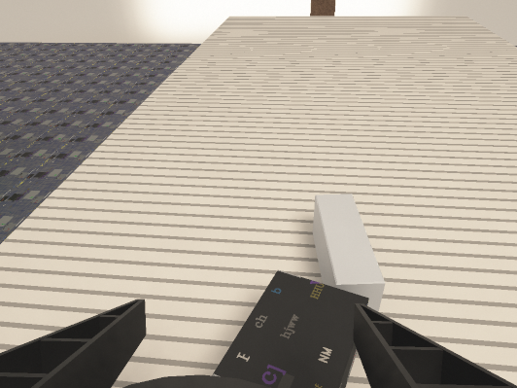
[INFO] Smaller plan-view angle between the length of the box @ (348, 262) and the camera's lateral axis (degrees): 89 degrees
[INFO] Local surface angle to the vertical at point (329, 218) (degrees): 90 degrees
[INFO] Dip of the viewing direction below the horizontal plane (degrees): 33 degrees
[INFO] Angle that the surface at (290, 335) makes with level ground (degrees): 0 degrees
